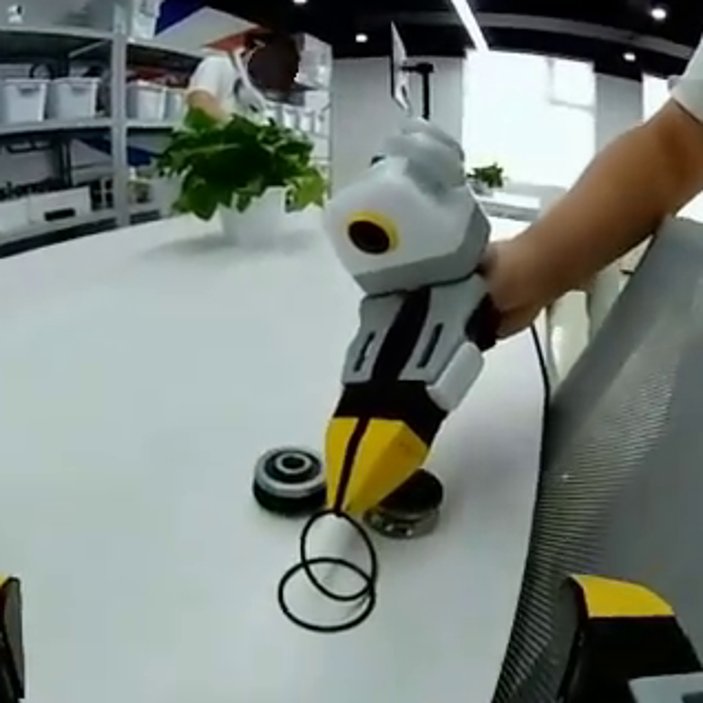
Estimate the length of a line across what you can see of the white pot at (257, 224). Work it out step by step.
Actual span ≈ 14.3 cm
Opposite edges: (223, 234), (286, 208)
Span in the image = √((286 - 223)² + (234 - 208)²) = 68 px
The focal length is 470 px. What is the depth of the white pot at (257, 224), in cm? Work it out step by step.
Distance = focal length · actual span / span in the image = 470 · 14.3 / 68 = 98.8 cm
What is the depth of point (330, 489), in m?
0.226
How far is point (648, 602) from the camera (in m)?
0.077
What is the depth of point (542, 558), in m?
0.226
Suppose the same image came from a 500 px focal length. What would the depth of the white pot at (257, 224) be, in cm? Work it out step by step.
Distance = focal length · actual span / span in the image = 500 · 14.3 / 68 = 105.1 cm
